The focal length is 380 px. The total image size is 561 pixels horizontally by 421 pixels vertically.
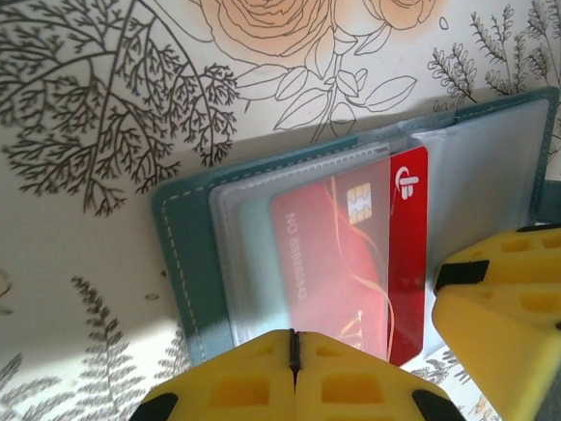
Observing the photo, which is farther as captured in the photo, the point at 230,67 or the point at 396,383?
the point at 230,67

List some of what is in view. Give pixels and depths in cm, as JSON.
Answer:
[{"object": "thin red plastic credit card", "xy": [342, 261], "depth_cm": 11.1}]

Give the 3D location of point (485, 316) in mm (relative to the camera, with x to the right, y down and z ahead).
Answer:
(58, 30, 104)

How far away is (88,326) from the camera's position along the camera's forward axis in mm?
90

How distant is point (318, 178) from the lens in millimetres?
101

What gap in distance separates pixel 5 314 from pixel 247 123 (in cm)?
6.8

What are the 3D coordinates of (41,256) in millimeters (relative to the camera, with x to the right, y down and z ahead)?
(-51, 10, 80)

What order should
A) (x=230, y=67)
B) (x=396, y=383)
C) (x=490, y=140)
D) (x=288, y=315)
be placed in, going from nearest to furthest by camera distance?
(x=396, y=383), (x=230, y=67), (x=288, y=315), (x=490, y=140)

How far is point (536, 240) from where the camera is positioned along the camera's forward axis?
0.131m

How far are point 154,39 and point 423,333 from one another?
0.449 feet

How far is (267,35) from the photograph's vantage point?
88mm

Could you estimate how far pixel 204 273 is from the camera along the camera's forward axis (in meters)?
0.096

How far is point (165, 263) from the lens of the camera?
93 mm

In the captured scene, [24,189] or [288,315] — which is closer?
[24,189]

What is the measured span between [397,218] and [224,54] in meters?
0.070

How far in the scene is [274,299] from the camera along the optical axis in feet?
0.346

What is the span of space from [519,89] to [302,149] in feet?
0.328

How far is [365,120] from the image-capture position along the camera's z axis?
110 millimetres
